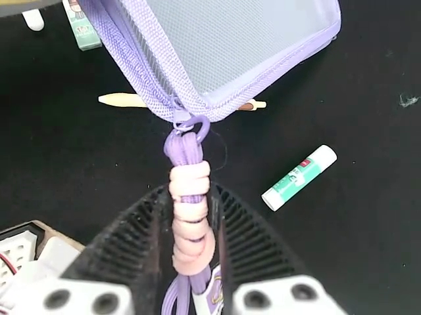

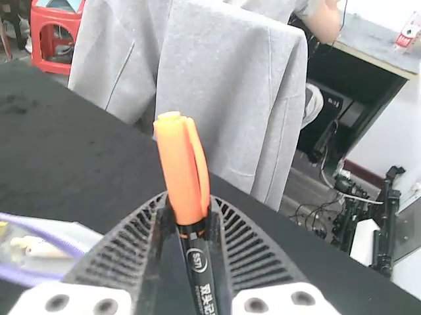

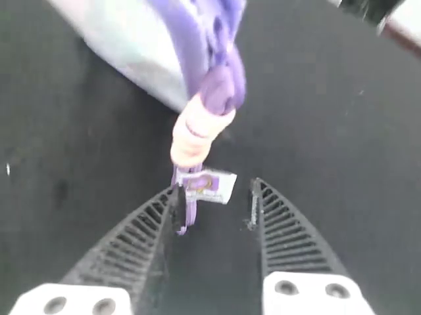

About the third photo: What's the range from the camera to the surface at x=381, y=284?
about 9.4 inches
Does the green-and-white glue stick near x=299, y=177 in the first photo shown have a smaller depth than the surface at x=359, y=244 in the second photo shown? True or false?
true
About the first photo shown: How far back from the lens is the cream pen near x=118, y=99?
about 9.7 inches
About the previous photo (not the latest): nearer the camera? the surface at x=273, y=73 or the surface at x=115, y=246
the surface at x=115, y=246
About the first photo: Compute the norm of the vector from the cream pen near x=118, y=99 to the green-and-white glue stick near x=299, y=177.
about 7.4 inches
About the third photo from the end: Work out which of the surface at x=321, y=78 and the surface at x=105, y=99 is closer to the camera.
the surface at x=105, y=99
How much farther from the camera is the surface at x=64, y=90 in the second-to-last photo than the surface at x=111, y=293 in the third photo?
22.0 inches
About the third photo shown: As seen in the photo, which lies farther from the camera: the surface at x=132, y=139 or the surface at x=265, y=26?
the surface at x=265, y=26
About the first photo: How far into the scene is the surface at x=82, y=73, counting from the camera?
about 9.5 inches
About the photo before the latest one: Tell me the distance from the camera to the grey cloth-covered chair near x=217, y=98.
about 25.9 inches
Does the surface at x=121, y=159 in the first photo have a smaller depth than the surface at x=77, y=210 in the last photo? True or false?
false
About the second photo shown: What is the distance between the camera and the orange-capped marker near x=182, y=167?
about 4.9 inches
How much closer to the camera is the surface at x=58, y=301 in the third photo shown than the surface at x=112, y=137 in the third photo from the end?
7.0 inches
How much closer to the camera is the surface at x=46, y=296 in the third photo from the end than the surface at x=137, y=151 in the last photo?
6.3 inches
